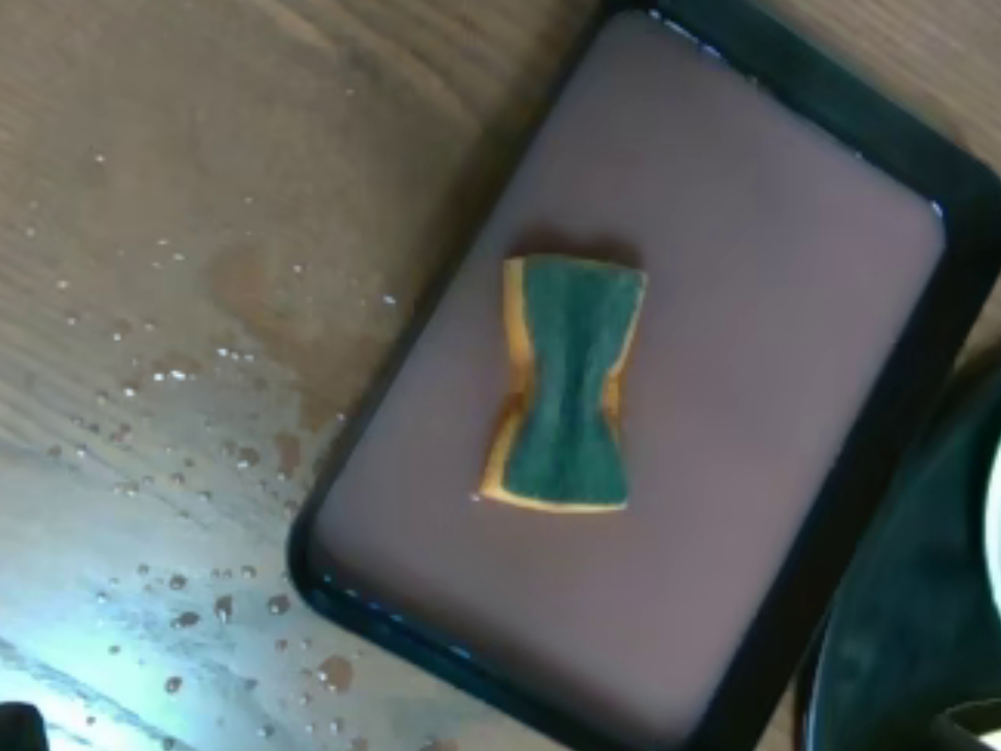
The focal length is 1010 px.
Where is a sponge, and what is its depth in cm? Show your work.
Location: (573, 298)
Edge pixels: (551, 512), (573, 259)
Size in pixels = sqrt((573 - 551)^2 + (512 - 259)^2) = 254 px
Actual size ≈ 9.3 cm
Distance = focal length * actual size / size in pixels = 1010 * 9.3 / 254 = 37.0 cm
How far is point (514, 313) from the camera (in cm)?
37.1
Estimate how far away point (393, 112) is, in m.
0.386
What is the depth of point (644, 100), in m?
0.398
